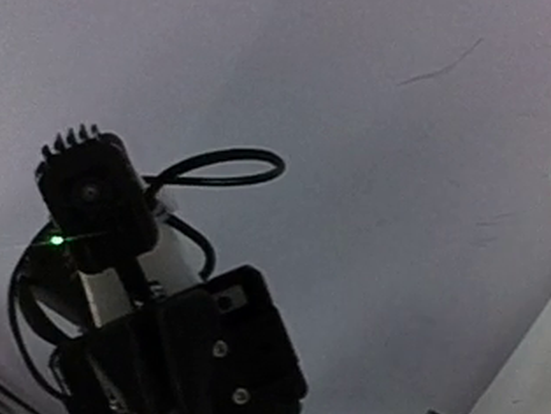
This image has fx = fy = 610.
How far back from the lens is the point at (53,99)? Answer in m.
about 0.727 metres
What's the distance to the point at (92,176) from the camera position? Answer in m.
about 0.221 metres
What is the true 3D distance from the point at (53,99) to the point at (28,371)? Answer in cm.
about 36.6 centimetres
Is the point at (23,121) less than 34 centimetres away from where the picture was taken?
no
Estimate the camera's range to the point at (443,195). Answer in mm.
about 710 millimetres
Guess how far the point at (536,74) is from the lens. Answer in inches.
about 26.8 inches
